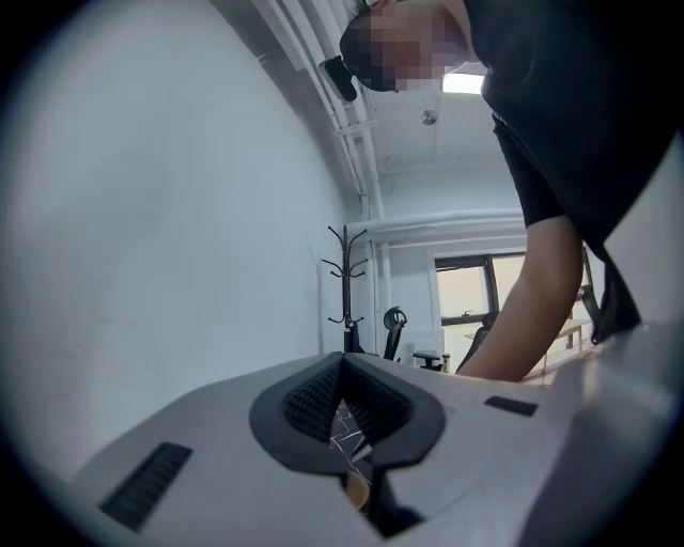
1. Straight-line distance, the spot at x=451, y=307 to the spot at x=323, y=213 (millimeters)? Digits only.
2113
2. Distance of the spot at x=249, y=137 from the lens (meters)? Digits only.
0.604
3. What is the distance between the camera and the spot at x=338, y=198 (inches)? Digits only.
76.6
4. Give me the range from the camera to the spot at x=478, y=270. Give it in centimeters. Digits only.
198.8
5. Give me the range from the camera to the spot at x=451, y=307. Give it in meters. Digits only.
2.025
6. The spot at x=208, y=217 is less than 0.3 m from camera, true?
no
